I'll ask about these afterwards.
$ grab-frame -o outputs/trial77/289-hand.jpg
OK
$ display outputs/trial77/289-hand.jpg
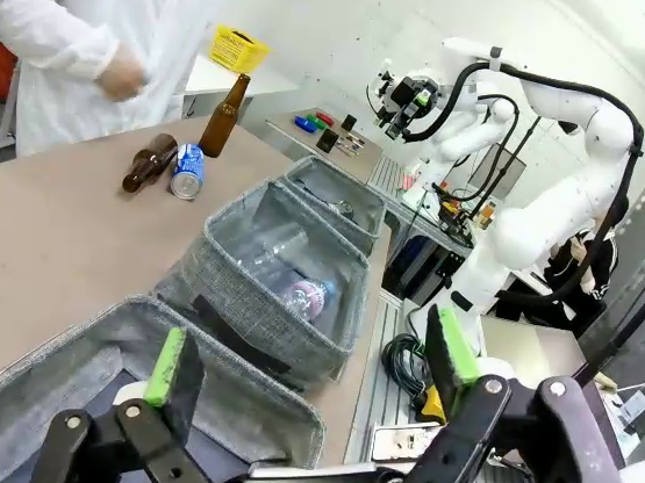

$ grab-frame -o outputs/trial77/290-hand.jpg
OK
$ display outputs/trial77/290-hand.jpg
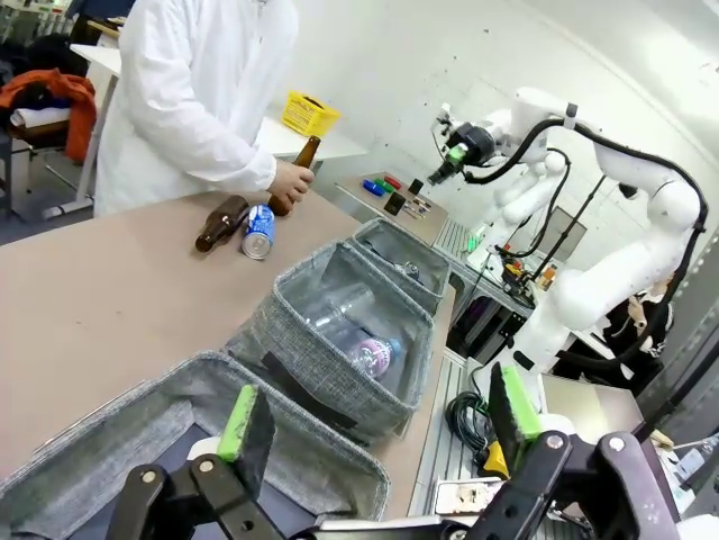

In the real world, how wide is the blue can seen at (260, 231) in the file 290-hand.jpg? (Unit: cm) 5.2 cm
